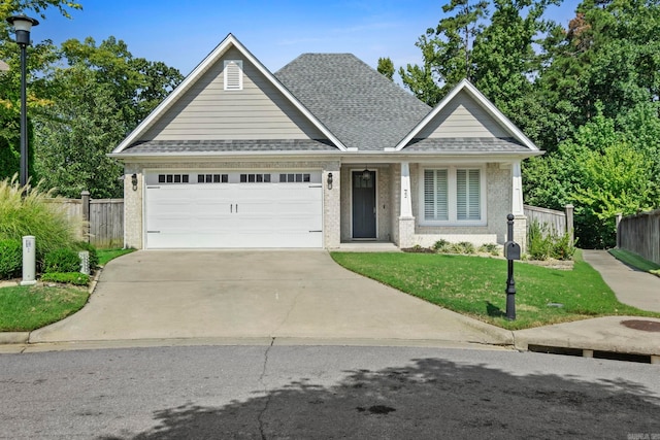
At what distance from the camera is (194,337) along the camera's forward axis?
799 centimetres

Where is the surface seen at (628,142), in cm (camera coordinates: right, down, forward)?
(1515, -392, 2625)

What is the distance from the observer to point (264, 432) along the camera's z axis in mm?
4180

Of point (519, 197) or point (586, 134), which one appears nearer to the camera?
point (519, 197)

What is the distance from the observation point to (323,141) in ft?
55.8

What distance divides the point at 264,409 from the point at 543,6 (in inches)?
1442

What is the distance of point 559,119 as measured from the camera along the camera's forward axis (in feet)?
103

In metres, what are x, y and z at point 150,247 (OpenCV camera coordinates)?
(-5.86, 0.91, 16.84)

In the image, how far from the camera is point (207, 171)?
1680 centimetres

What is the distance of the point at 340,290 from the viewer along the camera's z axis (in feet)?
35.4

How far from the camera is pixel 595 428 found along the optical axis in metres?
4.32

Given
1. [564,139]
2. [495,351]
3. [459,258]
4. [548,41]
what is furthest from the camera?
[548,41]

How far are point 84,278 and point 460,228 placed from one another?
39.6 feet

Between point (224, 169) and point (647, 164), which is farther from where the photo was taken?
point (647, 164)

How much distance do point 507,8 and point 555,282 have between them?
2823 centimetres

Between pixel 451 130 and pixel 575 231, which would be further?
pixel 575 231

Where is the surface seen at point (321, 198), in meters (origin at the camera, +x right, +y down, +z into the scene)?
(-0.29, -0.71, 16.88)

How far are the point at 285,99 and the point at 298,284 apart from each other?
7922 mm

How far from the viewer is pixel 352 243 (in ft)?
59.1

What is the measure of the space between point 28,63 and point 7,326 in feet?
44.5

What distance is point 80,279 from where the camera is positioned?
1023 centimetres

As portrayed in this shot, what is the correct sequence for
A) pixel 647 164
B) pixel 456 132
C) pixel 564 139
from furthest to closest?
pixel 564 139, pixel 647 164, pixel 456 132

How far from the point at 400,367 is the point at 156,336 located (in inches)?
157
